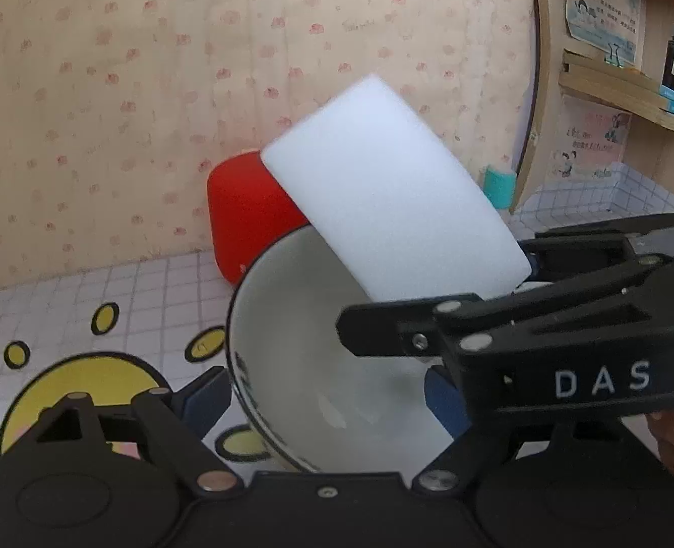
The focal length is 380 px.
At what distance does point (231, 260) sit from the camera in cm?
22.0

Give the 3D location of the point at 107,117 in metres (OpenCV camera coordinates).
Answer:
(-0.147, -0.102, 0.194)

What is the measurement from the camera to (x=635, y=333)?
5.1 centimetres

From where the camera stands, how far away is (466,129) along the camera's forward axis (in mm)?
281

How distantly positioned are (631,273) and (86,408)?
0.470ft

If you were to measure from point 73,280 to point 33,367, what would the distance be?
0.291 ft

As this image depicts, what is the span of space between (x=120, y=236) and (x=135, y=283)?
41 millimetres

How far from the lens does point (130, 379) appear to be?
17.4 centimetres

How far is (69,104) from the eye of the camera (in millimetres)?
178

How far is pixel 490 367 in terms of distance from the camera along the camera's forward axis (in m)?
0.067

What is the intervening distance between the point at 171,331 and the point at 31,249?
5.96 inches

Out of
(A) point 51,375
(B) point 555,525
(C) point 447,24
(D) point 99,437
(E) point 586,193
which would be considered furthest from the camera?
(E) point 586,193

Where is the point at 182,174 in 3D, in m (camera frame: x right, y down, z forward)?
(-0.106, -0.069, 0.238)

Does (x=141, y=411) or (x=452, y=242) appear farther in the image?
(x=452, y=242)

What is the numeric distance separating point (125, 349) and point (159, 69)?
0.172 metres

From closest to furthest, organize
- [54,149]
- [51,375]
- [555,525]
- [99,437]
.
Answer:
[555,525]
[99,437]
[51,375]
[54,149]

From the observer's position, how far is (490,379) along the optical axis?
0.069m

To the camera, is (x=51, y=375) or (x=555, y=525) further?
(x=51, y=375)

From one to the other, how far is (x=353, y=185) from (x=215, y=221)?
118 mm

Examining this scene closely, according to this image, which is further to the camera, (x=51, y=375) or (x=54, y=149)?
(x=54, y=149)

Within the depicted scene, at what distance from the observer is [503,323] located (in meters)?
0.083

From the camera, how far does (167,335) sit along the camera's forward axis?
20.2 cm

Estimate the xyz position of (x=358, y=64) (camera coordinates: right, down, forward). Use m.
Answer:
(0.015, -0.142, 0.226)
